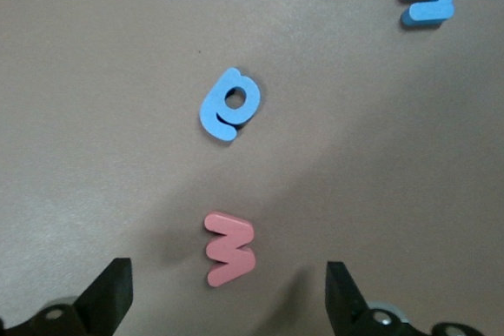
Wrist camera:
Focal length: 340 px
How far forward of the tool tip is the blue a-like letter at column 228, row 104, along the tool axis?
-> 1.5 centimeters
